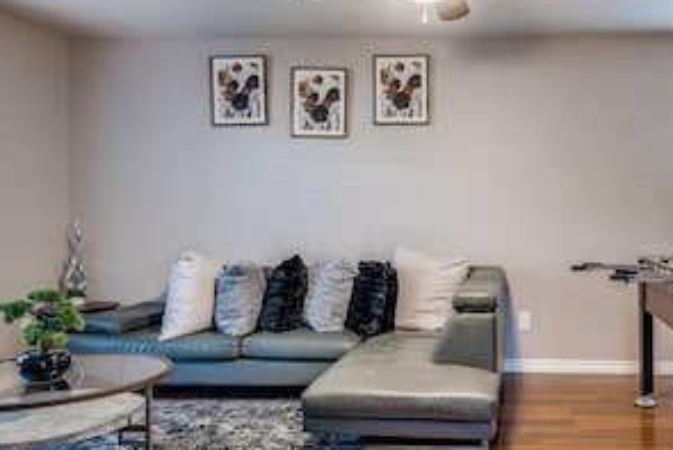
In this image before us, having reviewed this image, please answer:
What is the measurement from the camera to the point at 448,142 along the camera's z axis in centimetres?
431

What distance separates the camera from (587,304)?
13.0 ft

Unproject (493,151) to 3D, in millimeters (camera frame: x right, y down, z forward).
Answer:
(1171, -537, 4210)

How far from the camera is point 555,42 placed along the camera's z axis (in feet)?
13.3

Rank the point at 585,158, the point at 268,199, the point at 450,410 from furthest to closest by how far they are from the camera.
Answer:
the point at 268,199
the point at 585,158
the point at 450,410

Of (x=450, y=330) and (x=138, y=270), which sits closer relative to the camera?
(x=450, y=330)

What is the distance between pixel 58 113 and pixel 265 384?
2657mm

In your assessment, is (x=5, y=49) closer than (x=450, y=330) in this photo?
No

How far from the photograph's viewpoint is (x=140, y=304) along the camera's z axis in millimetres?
4642

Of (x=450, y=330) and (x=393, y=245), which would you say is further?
(x=393, y=245)

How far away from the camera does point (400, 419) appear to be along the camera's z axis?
2.61m

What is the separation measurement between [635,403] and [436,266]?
1538mm

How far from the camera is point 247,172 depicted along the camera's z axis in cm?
478

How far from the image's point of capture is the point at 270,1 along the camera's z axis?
391 centimetres

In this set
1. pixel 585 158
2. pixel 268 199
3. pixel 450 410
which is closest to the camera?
pixel 450 410

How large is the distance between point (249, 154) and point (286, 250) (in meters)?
0.77

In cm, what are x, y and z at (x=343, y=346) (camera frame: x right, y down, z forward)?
(8, 75, 375)

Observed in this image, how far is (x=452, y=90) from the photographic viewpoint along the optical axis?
14.1 feet

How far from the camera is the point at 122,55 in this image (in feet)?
16.6

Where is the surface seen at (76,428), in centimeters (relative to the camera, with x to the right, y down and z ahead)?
(-99, 82, 272)

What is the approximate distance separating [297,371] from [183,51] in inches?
103

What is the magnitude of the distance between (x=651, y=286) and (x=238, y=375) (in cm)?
254

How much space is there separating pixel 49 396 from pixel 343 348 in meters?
1.58
